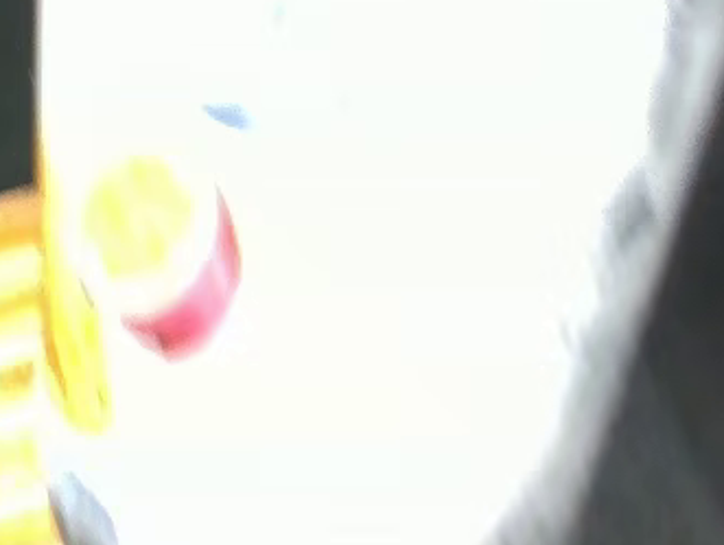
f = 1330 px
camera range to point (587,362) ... 34.2cm.
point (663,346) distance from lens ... 34.0cm.
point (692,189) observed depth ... 34.7cm.
